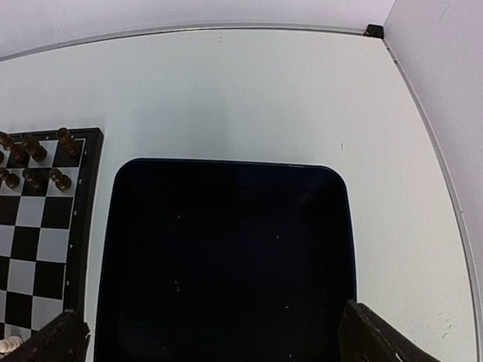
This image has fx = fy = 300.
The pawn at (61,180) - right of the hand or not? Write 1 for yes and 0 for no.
0
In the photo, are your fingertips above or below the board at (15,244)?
below
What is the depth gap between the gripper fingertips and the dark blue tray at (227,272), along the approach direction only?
13 centimeters
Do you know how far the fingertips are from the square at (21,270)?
23 centimeters
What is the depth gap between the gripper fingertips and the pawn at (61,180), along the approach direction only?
17 centimeters
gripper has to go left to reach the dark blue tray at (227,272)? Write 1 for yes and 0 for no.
0
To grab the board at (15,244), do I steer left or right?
left
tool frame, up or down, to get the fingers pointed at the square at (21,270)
down
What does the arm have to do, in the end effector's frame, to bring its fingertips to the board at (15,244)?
19 centimeters left, 8 centimeters down, 13 centimeters forward
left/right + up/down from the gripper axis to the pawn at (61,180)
14 centimeters left, 3 centimeters down
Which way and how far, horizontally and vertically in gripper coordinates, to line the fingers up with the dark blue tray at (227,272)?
1 centimeter right, 10 centimeters down
